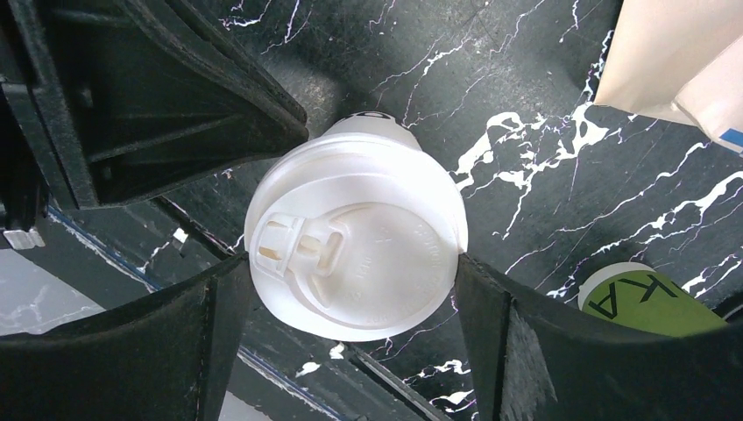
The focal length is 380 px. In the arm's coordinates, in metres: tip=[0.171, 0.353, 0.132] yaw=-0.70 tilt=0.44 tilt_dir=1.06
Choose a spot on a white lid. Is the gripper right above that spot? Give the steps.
White lid: pixel (357, 223)
Where the gripper would land: (352, 259)
Offset right in the picture ≈ 0.003 m
Offset up in the picture ≈ 0.020 m
Picture right, in the arm's axes = (cos(yaw), sin(yaw)) = (cos(-0.70), sin(-0.70)) = (0.765, -0.644)
Picture up, in the arm's axes = (-sin(yaw), cos(yaw)) = (0.644, 0.765)
Move = offset right · picture right + offset up · picture up = 0.003 · (0.765, -0.644) + 0.020 · (0.644, 0.765) = (0.015, 0.013) m
New position = tip + move = (0.171, 0.353) + (0.015, 0.013) = (0.186, 0.366) m
Length of the move = √(0.015² + 0.013²) = 0.01985 m
Lined up (within 0.02 m)? 0.01985 < 0.02, so yes
